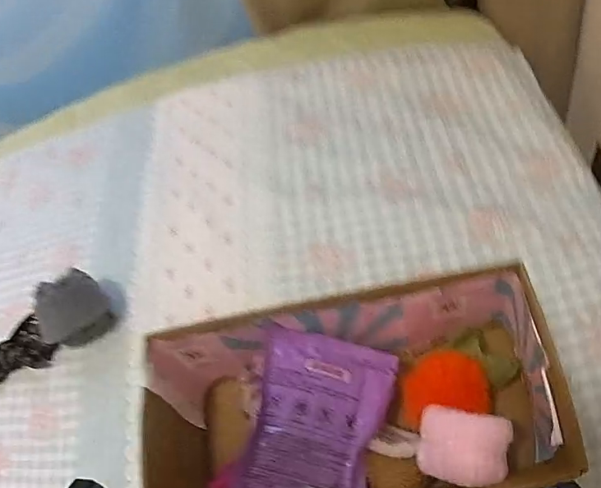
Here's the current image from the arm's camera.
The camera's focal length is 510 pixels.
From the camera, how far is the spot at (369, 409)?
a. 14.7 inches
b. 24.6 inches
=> a
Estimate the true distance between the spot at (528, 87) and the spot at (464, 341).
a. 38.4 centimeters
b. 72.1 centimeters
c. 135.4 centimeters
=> a
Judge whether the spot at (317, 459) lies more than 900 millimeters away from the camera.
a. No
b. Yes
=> a
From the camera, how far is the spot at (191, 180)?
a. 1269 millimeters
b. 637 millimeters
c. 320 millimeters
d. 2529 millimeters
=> b
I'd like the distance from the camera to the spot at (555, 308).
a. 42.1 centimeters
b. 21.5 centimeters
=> a
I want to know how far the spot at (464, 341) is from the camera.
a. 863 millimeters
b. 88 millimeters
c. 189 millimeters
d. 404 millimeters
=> d
